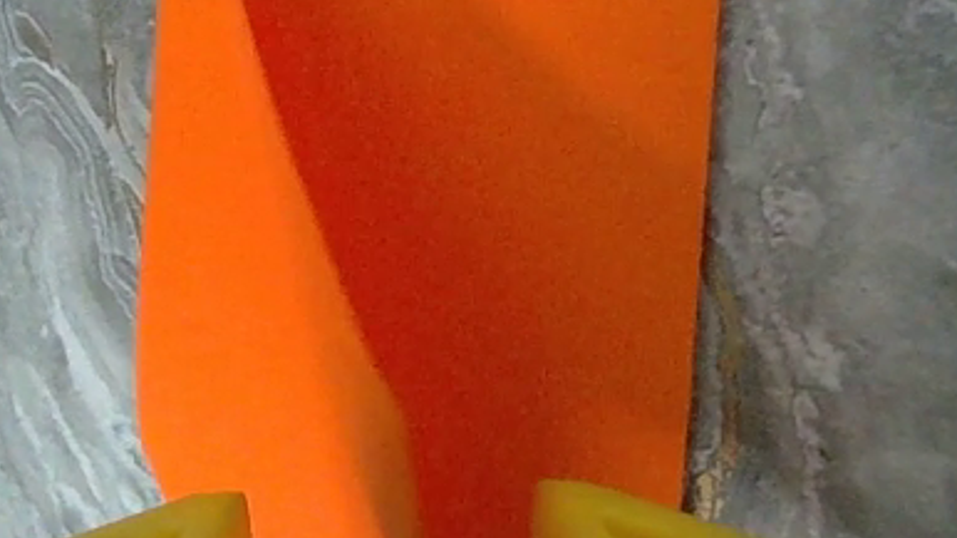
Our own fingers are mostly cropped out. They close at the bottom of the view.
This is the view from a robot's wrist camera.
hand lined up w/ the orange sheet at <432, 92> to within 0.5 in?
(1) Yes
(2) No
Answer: 2
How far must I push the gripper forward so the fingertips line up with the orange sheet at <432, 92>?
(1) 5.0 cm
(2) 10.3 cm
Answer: 1
